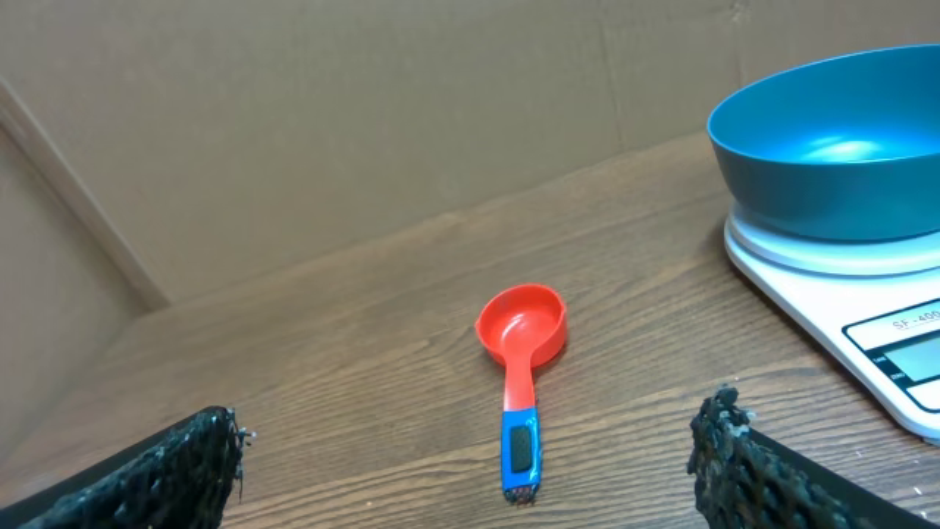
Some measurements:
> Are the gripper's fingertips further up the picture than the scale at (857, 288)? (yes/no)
no
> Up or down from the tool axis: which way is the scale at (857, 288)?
down
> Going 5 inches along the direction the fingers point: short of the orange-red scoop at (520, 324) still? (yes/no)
yes
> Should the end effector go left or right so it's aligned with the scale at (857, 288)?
right
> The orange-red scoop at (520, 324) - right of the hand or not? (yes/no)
yes
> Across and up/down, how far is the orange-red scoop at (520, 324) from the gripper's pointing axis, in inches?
1.4 right and 4.9 down
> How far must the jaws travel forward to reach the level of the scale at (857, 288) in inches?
6.5
